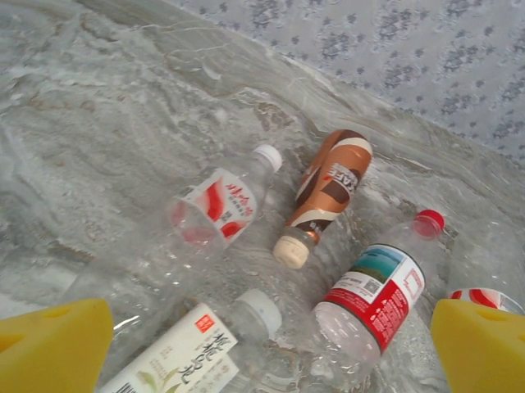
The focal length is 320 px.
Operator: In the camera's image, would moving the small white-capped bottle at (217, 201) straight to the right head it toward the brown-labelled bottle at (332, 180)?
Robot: yes
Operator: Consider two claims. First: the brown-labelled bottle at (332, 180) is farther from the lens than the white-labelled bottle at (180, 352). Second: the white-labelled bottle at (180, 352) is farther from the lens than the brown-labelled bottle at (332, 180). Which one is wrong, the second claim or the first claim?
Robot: the second claim
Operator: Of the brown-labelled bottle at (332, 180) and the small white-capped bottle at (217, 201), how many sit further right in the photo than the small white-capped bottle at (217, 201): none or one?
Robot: one
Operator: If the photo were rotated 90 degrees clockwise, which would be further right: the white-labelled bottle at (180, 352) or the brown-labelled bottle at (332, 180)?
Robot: the brown-labelled bottle
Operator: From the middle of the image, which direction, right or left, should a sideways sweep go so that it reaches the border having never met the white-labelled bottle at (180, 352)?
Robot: right
